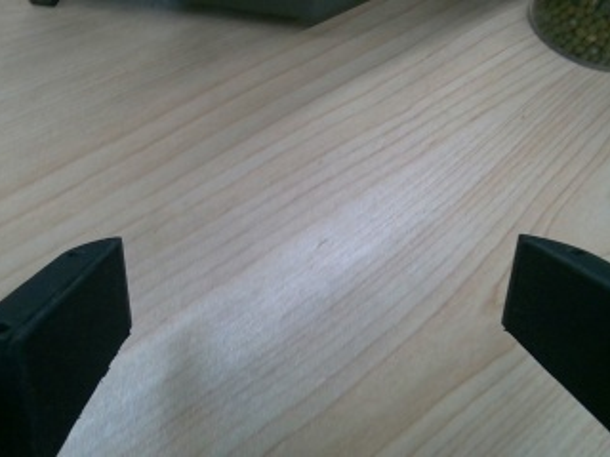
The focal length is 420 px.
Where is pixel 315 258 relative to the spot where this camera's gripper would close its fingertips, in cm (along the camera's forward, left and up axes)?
(1.9, -0.3, -0.2)

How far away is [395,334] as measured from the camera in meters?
0.12

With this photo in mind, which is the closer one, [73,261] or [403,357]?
[73,261]

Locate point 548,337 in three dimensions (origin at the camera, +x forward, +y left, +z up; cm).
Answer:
(8.7, -4.9, -2.2)

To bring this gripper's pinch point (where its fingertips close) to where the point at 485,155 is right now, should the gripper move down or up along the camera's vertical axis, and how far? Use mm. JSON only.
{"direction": "up", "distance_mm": 35}

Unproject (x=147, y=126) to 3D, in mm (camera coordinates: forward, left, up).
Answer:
(153, 60, 39)

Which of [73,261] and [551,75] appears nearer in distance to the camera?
[73,261]

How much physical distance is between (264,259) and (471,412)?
0.237ft

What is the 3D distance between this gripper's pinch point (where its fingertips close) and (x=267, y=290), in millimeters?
21

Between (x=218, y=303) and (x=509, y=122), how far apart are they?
132 millimetres

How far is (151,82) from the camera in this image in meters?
0.16

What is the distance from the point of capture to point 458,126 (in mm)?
166

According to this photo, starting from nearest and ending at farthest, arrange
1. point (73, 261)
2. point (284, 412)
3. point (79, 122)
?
point (73, 261)
point (284, 412)
point (79, 122)

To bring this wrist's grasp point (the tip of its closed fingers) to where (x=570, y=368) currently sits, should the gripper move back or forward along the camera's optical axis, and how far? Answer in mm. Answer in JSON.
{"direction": "back", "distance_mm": 31}

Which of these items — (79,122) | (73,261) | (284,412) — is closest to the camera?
(73,261)

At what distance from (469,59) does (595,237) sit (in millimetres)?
88

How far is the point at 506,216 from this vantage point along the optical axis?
14.8cm

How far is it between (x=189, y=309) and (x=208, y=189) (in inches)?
1.70

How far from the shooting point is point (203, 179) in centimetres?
14.4

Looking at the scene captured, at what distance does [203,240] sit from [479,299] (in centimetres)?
8.8

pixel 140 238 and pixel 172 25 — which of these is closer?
pixel 140 238

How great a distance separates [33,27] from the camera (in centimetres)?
17.4

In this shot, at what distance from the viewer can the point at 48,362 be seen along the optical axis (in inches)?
2.36

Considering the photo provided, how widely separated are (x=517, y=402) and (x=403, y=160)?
85 millimetres

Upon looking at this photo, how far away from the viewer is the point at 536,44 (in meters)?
0.19

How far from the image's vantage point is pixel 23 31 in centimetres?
17.2

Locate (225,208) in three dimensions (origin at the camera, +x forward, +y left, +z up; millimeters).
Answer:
(140, 27, 7)
